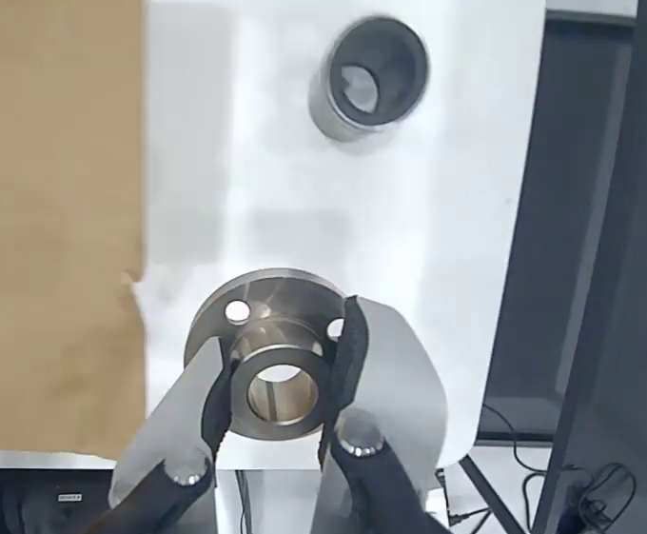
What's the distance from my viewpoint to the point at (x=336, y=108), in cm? Depth: 23.7 centimeters.
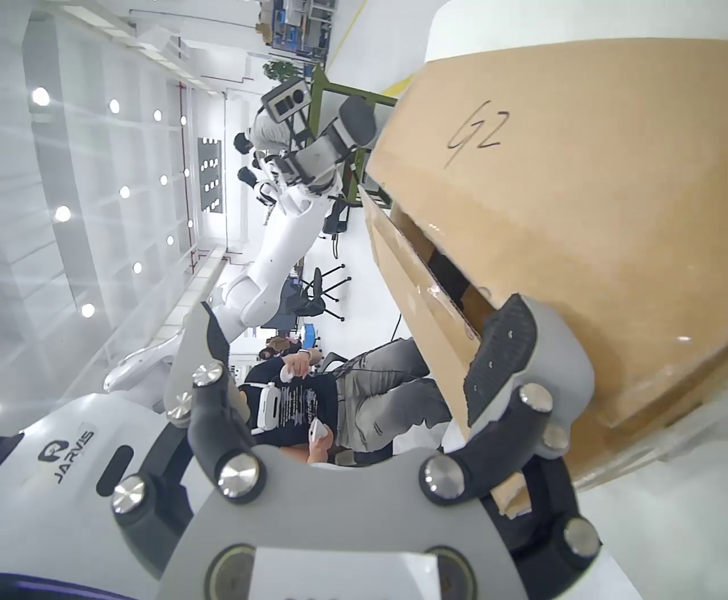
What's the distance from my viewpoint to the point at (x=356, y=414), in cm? Depth: 106.3 centimeters.
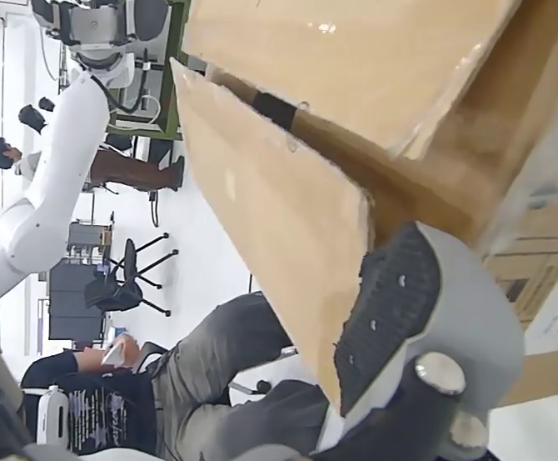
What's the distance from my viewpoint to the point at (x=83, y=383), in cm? Depth: 109.6 centimeters.
